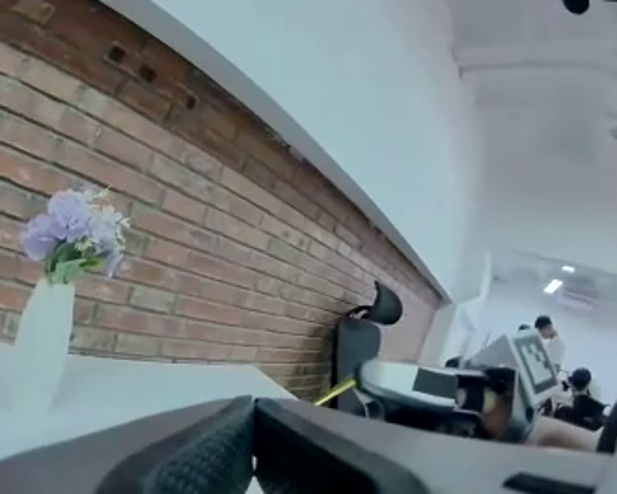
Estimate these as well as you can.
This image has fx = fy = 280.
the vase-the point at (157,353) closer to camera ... The vase
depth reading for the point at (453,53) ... 167 cm
